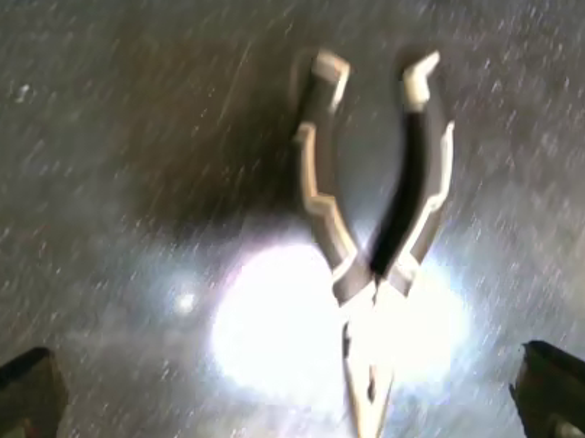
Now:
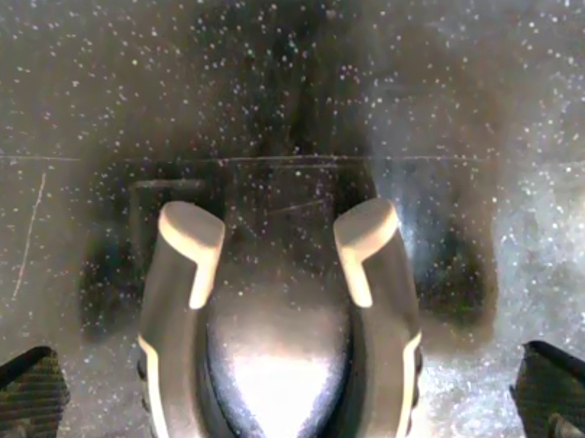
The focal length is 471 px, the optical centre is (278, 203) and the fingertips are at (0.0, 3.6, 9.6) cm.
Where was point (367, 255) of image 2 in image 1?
[428, 70]
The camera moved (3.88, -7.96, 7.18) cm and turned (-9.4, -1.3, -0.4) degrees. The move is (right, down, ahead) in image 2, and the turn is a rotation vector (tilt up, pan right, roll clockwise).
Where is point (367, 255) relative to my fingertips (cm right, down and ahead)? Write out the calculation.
Same point in image 1: (428, 70)
Lens distortion: small
Corrected for the turn = (428, 70) rotated by (9.4, 1.3, 0.4) degrees = (451, -19)
Shift in y = -19 - 255 = -274 px
Pixels from centre = -19 - 203 = -222 px
Depth = (focal length * move down - pixels from centre * move ahead) / shift = (471 * (-7.96) - (-222) * 7.18) / (-274) = (-3749.16 - (-1593.96)) / (-274) = -2155.2 / (-274) = 7.9 cm
Right of the camera = (x - centre x) * depth / focal length = (367 - 278) * 7.9 / 471 = 1.5 cm
Down from the camera = (y - centre y) * depth / focal length = (255 - 203) * 7.9 / 471 = 0.9 cm
From the fingertips = (right, down, depth) - fingertips = (1.5, 0.9, 7.9) - (0.0, 3.6, 9.6) = (1.5, -2.7, -1.7) cm
If I closed now, would that point be between the fingertips? no
